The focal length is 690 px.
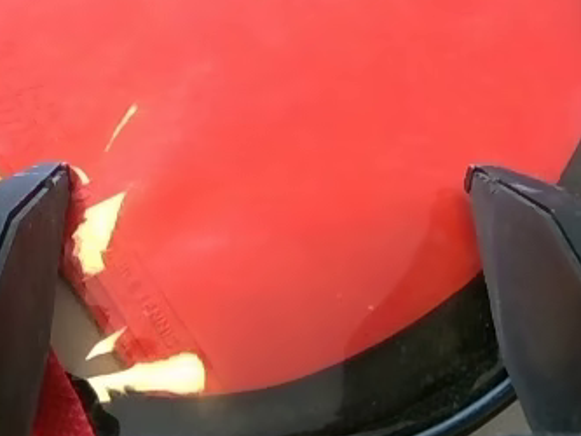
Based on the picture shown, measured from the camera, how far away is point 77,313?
0.385 feet

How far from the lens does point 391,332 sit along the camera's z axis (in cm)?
12.5

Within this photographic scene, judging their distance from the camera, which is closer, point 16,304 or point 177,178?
point 16,304

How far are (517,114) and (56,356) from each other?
0.322 feet

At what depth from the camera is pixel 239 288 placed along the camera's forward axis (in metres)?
0.123

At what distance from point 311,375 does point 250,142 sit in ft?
0.142

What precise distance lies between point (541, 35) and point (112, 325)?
0.105 meters

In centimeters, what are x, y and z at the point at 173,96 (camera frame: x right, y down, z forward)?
(-2.2, -2.3, 12.8)

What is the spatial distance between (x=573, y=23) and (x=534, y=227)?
0.224 ft

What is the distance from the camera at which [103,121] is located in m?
0.125

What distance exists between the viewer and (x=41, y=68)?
12.6 cm

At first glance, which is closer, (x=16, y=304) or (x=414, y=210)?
(x=16, y=304)

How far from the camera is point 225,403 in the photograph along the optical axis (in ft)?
0.389

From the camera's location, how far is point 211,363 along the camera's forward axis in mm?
120

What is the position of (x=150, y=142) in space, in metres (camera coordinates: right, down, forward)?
(-0.026, -0.014, 0.126)

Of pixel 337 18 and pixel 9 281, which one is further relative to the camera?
pixel 337 18

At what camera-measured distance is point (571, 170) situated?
139mm

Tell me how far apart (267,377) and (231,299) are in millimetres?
15

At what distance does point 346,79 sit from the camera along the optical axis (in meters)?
0.136

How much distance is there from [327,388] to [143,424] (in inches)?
1.23

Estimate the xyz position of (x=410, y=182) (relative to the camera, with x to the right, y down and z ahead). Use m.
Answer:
(0.022, -0.007, 0.133)
